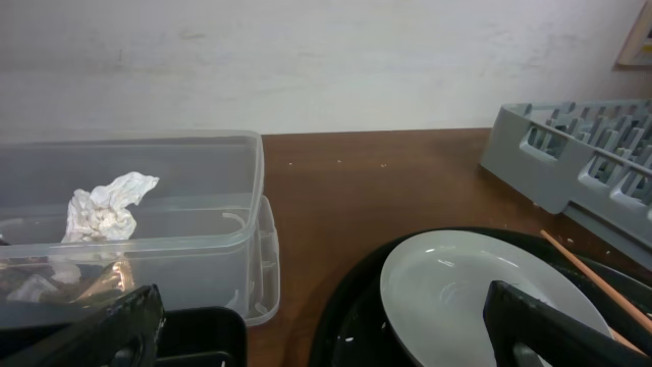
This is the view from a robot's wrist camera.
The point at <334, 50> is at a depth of 0.572m.
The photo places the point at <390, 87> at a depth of 0.629m.
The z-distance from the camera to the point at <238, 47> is 0.536m.
